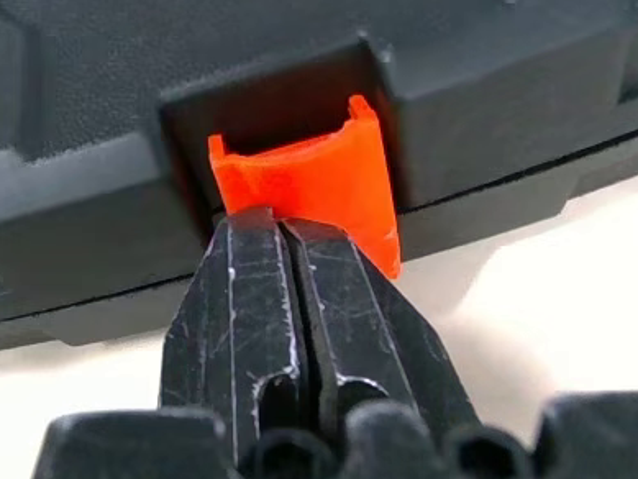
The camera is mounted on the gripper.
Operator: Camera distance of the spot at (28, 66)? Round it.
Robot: 11 centimetres
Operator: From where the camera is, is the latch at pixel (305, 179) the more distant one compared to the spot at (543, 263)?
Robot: no
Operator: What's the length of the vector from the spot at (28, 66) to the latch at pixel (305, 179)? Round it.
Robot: 6 centimetres
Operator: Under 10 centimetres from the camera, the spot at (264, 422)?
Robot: yes
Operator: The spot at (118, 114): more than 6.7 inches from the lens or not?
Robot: no
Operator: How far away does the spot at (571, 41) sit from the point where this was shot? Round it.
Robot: 10 centimetres
